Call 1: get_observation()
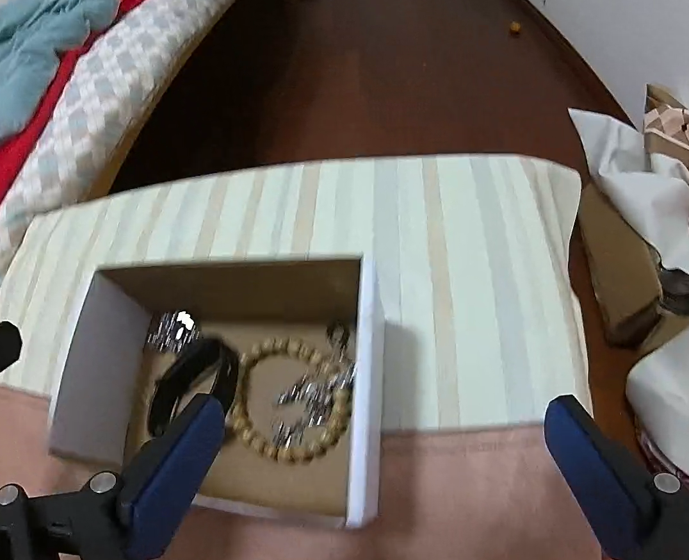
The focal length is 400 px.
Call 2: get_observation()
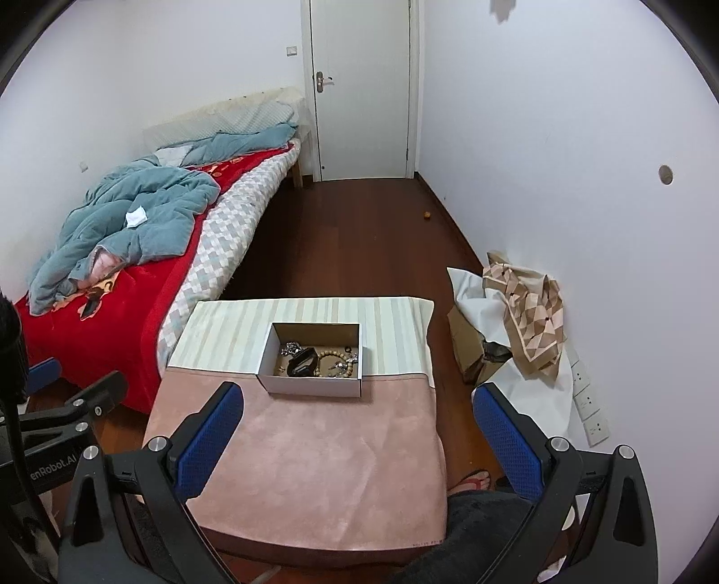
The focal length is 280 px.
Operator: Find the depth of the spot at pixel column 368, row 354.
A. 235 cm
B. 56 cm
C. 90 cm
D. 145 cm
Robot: B
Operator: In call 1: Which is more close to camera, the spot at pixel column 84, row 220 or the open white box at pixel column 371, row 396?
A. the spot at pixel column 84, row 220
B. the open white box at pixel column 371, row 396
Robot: B
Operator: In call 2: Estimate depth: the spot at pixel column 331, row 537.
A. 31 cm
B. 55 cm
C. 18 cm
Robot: A
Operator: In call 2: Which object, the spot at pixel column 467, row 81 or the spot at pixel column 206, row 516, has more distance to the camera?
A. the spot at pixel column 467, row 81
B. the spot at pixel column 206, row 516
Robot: A
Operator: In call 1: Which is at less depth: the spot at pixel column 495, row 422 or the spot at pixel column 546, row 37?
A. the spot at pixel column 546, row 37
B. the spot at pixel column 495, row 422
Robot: B
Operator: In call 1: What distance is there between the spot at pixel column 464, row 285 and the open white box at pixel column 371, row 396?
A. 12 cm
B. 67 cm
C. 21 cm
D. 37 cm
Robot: A
